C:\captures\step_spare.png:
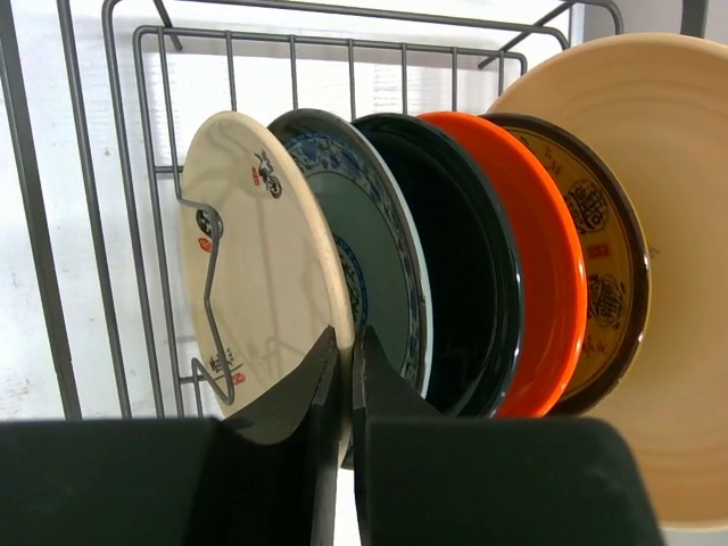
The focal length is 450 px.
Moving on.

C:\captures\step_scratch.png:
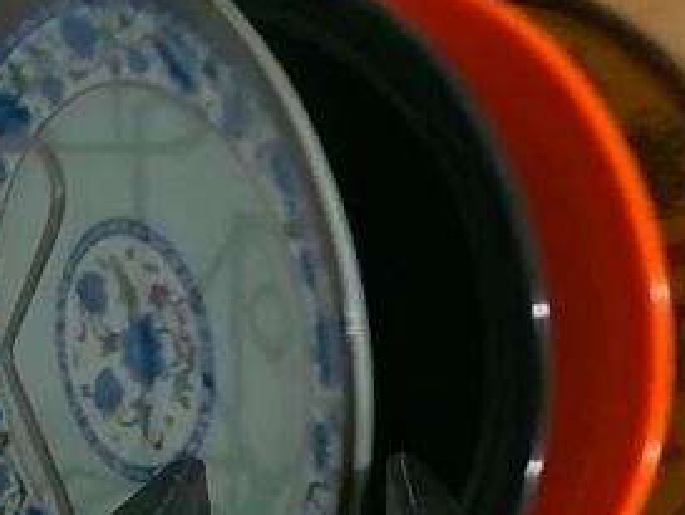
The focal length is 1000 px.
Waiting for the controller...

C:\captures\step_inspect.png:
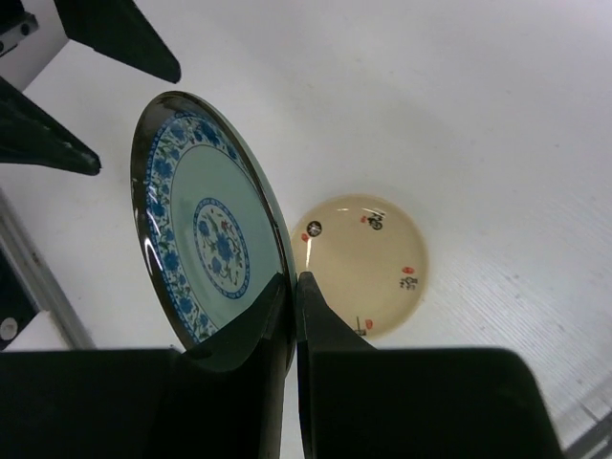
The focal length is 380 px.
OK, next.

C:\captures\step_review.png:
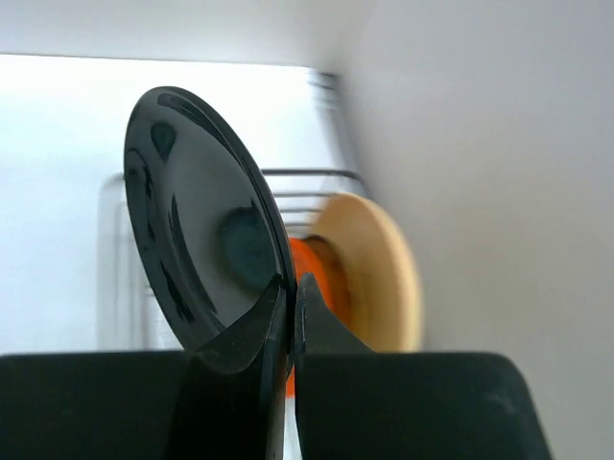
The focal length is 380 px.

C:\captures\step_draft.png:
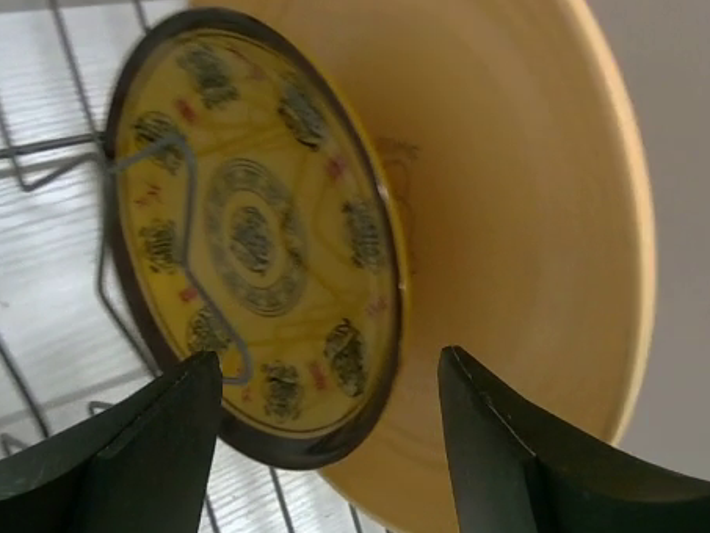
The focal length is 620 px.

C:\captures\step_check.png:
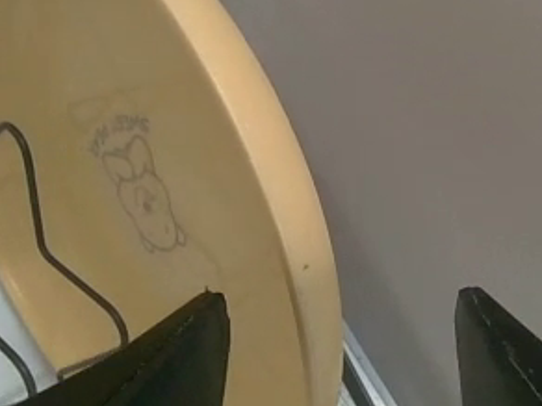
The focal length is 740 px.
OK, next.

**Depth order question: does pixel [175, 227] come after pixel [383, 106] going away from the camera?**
No

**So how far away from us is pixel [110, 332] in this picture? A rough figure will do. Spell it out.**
Twenty-eight centimetres

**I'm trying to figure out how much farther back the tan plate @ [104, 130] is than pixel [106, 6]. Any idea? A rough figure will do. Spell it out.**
Four centimetres

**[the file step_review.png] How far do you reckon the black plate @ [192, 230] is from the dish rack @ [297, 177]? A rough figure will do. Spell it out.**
Thirty-four centimetres

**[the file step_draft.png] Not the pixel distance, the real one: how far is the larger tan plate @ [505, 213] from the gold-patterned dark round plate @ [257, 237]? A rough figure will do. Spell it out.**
Nine centimetres

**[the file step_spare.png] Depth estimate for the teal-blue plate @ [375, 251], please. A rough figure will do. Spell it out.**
Seventeen centimetres

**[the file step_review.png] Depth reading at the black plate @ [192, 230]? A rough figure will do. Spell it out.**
Eighteen centimetres

